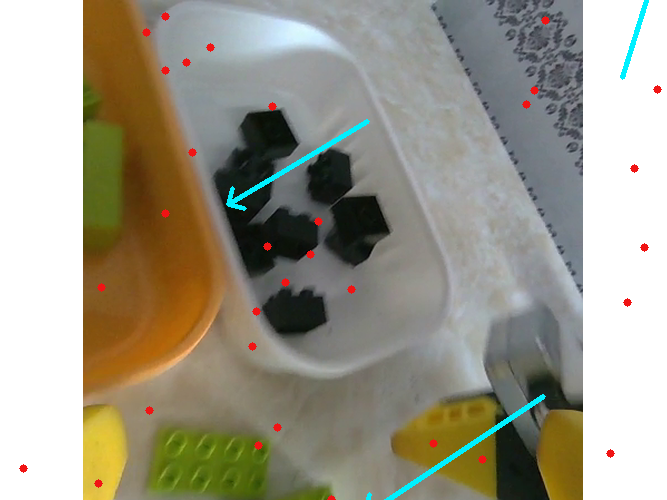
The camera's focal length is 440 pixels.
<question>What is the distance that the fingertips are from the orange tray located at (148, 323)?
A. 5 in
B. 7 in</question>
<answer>B</answer>
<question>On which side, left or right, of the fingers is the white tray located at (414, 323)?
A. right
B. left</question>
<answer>A</answer>
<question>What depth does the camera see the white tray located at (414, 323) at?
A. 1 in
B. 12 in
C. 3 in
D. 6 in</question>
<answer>B</answer>
